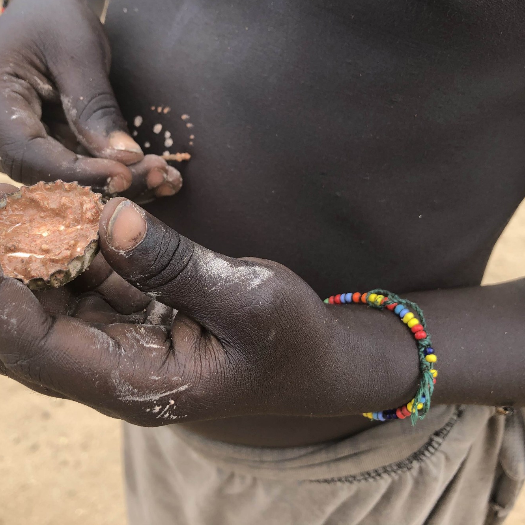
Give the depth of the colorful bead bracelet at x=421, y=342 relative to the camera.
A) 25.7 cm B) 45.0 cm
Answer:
A)
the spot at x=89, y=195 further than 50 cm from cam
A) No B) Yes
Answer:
A)
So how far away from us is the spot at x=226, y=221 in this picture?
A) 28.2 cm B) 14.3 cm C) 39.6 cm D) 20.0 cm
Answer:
A)
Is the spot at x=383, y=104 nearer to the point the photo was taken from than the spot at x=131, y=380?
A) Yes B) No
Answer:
B)
